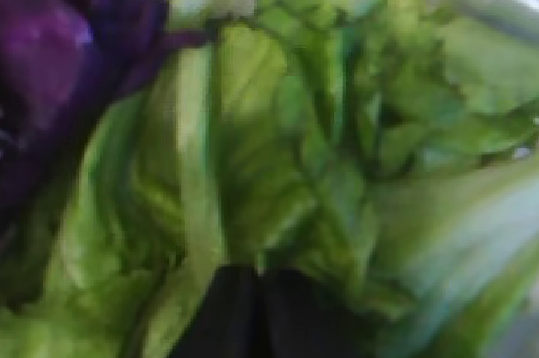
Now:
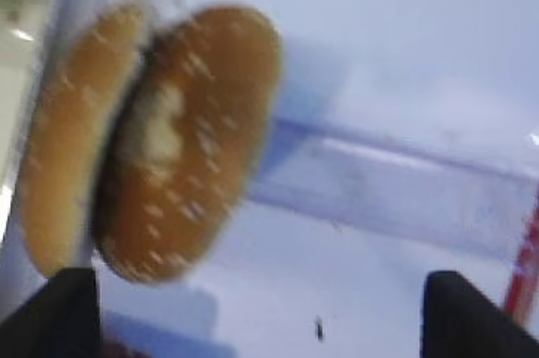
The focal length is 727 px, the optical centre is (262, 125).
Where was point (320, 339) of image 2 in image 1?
out of view
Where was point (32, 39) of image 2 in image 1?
out of view
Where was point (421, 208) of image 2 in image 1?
out of view
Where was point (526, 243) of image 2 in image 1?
out of view
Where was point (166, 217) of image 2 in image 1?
out of view
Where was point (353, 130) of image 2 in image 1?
out of view
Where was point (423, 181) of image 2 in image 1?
out of view
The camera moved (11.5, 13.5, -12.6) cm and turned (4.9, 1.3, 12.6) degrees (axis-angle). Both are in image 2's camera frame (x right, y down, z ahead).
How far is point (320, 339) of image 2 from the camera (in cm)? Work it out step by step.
Same point in image 1: out of view, so can't triangulate
Depth ~ 28.2 cm
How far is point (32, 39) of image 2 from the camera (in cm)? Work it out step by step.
Same point in image 1: out of view, so can't triangulate
Depth ~ 26.7 cm
